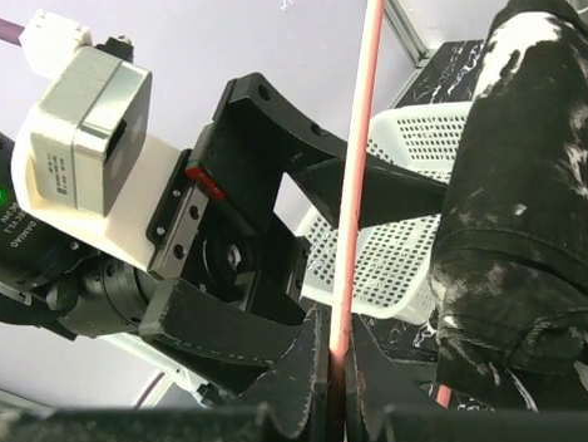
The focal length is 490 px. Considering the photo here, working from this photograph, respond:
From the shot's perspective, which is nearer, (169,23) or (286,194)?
(169,23)

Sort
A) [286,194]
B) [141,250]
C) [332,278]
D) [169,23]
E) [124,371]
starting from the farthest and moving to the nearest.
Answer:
[286,194] → [124,371] → [169,23] → [332,278] → [141,250]

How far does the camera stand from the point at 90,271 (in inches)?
9.85

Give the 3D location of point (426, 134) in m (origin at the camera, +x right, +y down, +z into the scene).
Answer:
(0.215, -0.138, 0.785)

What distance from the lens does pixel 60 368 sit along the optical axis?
87.1 centimetres

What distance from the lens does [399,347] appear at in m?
0.649

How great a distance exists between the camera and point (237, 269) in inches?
9.14

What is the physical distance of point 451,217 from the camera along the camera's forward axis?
0.204m

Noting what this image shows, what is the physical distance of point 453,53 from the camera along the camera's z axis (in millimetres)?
1003

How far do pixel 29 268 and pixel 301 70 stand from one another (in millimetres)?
834

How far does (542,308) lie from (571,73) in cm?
13.4

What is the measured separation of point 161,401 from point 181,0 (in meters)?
0.701

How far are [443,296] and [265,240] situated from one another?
0.341ft

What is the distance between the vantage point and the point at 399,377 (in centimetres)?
8.7

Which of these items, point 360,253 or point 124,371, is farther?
point 124,371

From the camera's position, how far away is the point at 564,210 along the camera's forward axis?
0.203 m

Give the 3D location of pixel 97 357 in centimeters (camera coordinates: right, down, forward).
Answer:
(-35.1, 24.5, 89.8)

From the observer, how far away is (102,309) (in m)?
0.253

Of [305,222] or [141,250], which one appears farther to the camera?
[305,222]

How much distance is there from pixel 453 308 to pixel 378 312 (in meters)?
0.407

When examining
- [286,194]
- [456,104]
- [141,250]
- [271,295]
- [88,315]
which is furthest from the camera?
[286,194]

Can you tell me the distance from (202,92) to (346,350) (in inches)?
33.52

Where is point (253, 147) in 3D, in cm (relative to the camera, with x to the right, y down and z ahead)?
(-1.9, -3.5, 24.5)
